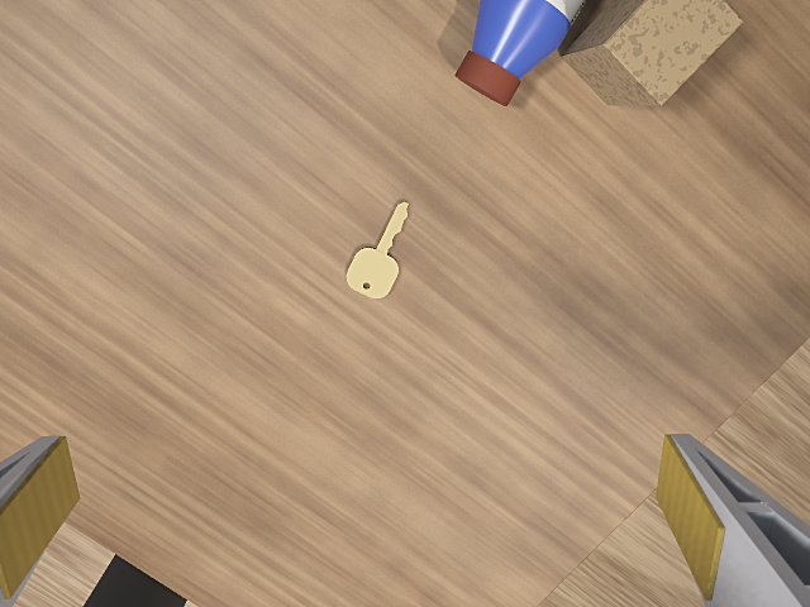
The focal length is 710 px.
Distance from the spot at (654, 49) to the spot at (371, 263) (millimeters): 177
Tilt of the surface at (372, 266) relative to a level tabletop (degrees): 0
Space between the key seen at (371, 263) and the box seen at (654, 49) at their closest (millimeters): 108
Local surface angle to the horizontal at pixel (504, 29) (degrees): 29
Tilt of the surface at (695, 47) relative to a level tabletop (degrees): 0
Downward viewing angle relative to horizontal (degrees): 74
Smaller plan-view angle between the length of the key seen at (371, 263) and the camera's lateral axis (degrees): 64
